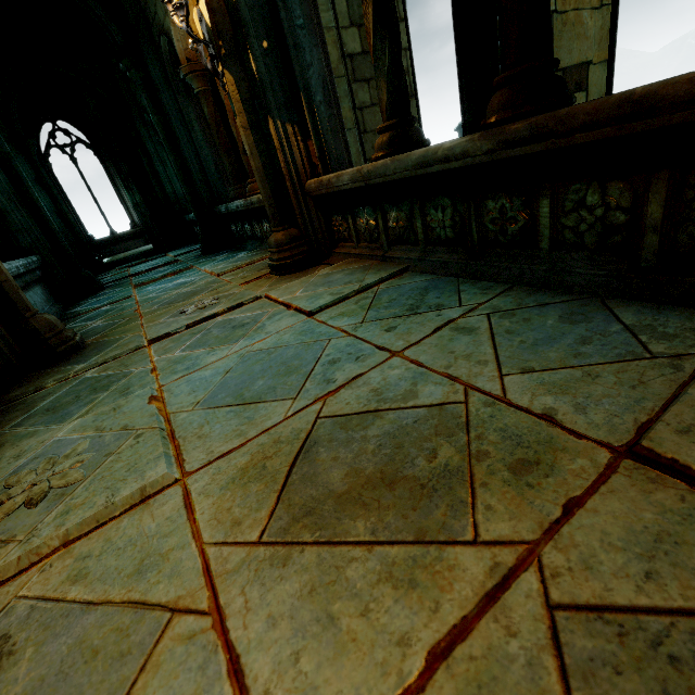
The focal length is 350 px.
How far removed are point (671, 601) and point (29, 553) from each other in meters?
1.62

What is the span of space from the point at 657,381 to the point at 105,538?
1.78 metres

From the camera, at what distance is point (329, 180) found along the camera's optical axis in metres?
3.02

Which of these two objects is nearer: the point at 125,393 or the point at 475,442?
the point at 475,442

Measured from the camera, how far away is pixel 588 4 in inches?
191

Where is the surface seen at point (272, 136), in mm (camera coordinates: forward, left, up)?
(3365, 731, 2045)

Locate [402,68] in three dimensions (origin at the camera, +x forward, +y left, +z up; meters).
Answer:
(2.29, -0.36, 1.83)

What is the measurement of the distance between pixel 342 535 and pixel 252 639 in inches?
10.9

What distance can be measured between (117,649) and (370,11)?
3156mm

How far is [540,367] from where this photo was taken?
1.28 m

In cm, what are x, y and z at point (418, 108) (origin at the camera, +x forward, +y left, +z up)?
(860, -176, 593)

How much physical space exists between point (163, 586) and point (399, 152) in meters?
2.59

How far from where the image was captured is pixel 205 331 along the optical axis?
265cm

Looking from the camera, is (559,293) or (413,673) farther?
(559,293)

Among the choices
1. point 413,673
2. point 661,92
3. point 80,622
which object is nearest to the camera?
point 413,673

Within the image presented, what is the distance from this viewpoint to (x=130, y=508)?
117cm

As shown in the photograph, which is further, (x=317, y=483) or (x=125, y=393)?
(x=125, y=393)

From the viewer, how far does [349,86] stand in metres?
7.60

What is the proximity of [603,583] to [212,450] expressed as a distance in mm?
1215

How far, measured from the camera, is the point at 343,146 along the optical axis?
10.5 feet

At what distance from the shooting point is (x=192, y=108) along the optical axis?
19.2 ft

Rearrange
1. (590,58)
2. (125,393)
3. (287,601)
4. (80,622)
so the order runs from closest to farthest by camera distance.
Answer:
(287,601)
(80,622)
(125,393)
(590,58)

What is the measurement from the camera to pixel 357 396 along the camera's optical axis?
1403 mm
